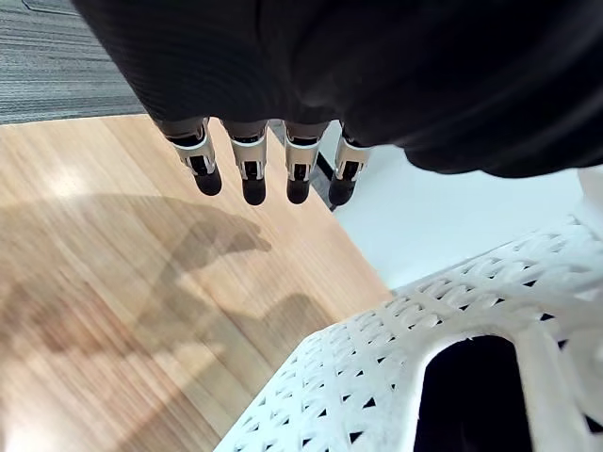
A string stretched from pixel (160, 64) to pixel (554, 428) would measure 8.8 cm.
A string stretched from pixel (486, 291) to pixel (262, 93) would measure 8.0 cm.
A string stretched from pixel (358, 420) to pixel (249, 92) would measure 8.0 cm.
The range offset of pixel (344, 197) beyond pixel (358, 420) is 10.3 cm.
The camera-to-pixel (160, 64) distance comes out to 5.2 cm.
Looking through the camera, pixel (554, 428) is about 4.2 cm away.
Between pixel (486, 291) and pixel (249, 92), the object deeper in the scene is pixel (486, 291).
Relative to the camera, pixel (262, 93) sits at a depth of 6.2 cm.
